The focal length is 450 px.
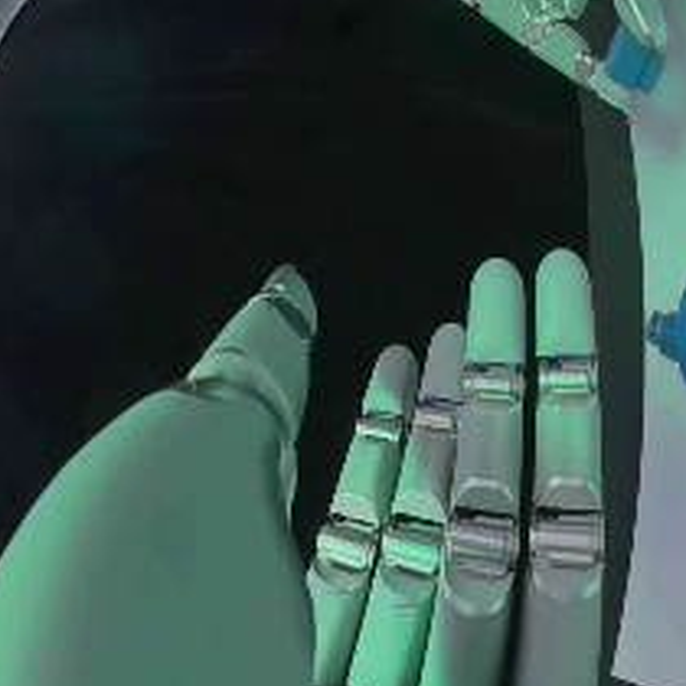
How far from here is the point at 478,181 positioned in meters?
0.724

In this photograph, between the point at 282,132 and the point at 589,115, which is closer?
the point at 589,115

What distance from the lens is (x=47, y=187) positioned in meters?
0.859

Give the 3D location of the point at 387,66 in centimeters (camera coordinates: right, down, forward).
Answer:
(9.7, -42.8, 82.6)

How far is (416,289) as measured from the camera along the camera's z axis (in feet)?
2.211

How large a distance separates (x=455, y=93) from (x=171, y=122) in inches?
21.89

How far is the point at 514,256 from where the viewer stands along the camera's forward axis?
0.678 meters

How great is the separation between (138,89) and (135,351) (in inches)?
21.20

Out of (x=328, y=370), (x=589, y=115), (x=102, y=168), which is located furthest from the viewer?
(x=102, y=168)

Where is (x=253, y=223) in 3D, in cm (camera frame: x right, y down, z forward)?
(-14.7, -16.5, 74.4)

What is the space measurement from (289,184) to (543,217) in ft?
1.383

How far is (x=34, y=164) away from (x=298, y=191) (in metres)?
0.691

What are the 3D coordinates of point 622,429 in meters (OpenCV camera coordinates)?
(0.191, 0.039, 0.273)

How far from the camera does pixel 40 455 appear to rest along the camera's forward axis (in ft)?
2.151

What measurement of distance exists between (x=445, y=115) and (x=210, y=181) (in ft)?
1.417

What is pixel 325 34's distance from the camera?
0.875m

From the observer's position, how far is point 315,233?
723mm

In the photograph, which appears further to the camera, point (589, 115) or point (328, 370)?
point (328, 370)

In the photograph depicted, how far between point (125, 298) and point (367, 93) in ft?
1.757

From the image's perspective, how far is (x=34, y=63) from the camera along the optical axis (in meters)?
1.049

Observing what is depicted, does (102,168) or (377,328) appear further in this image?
(102,168)

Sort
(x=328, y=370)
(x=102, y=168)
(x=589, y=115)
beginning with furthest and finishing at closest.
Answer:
(x=102, y=168) > (x=328, y=370) > (x=589, y=115)

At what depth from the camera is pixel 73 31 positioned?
105.7 cm
